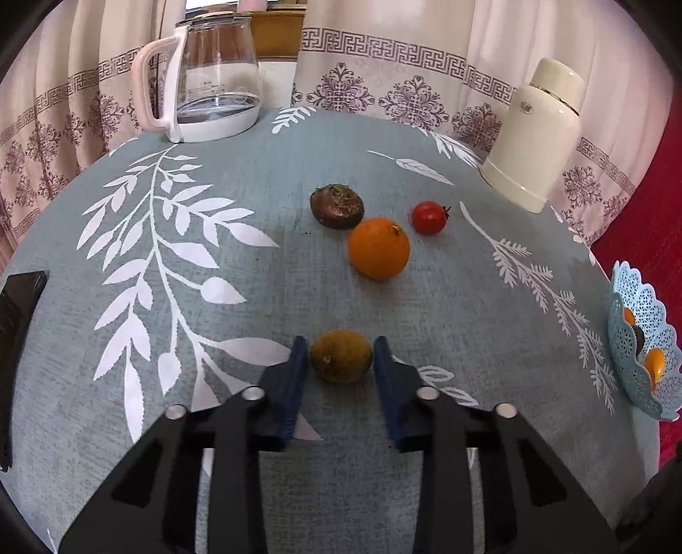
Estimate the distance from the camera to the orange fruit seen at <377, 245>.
151 millimeters

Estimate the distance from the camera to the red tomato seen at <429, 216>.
197 millimeters

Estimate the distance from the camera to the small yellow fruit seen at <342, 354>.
109 millimeters

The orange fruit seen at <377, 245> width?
39 millimeters

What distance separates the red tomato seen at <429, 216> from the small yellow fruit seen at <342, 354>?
141 millimeters

